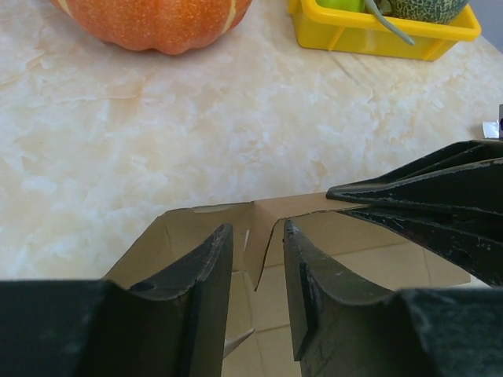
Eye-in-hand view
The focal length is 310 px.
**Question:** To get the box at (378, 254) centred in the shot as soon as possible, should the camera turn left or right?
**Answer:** Right

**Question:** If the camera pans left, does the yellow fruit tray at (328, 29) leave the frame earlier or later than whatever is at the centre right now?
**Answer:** Earlier

